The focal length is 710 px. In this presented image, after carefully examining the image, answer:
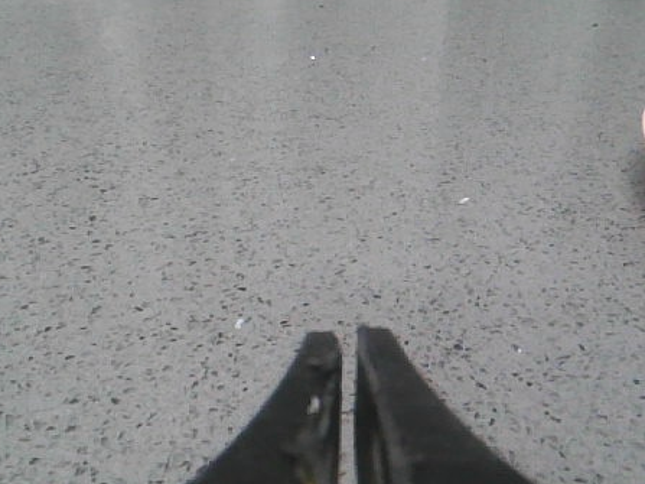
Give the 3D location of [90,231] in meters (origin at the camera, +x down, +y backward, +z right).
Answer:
(-0.004, -0.277, -0.089)

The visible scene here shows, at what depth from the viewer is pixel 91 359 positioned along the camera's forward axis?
21.6 centimetres

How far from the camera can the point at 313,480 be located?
7.0cm

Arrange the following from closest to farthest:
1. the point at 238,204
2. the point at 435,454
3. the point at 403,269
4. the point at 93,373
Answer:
1. the point at 435,454
2. the point at 93,373
3. the point at 403,269
4. the point at 238,204

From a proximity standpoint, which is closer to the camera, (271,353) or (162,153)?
(271,353)

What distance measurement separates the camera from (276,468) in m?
0.073

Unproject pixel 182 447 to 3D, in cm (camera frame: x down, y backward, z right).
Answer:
(5.3, -18.9, -3.6)

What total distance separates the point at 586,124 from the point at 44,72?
1.033 ft

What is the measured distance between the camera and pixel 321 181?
31.5 cm

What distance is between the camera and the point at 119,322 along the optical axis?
230 mm

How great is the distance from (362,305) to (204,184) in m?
0.108

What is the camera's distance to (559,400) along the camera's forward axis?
0.203 metres

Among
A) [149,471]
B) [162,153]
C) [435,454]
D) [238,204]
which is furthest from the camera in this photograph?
[162,153]

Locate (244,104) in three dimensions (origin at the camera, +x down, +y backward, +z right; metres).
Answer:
(-0.076, -0.392, -0.043)

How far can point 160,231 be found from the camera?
27.7cm

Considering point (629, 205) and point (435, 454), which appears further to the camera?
point (629, 205)

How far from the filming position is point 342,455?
0.101 meters

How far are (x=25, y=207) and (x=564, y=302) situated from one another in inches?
8.34

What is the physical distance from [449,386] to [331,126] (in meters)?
0.193

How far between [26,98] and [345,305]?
0.251 metres

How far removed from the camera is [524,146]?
349 millimetres

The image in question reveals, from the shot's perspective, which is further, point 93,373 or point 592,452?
point 93,373

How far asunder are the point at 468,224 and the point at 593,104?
16.4cm
